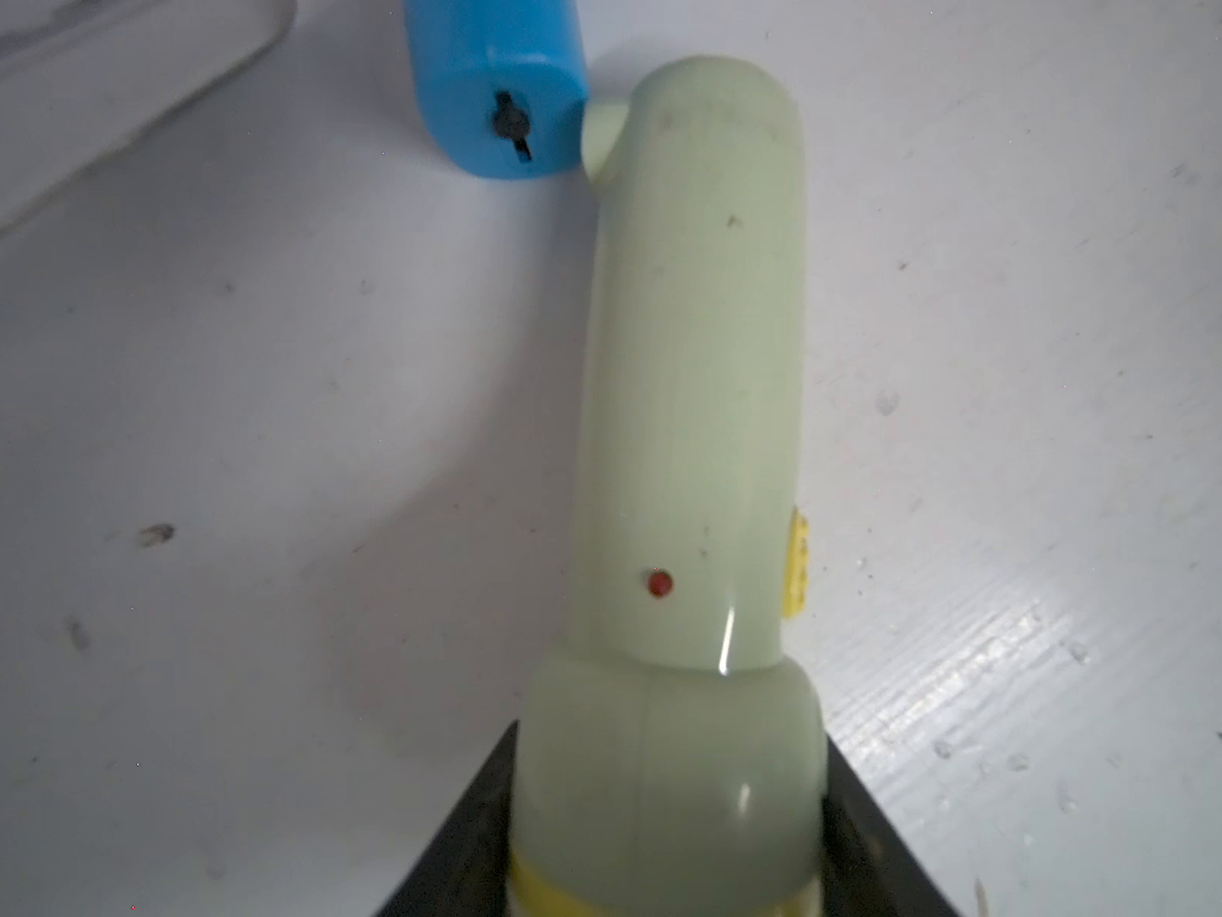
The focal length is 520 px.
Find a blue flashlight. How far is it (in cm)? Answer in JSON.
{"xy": [495, 88], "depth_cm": 8.5}
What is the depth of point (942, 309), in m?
0.116
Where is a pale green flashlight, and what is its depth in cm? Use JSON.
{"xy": [691, 357], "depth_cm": 7.7}
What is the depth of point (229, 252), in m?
0.108
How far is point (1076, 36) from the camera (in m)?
0.119
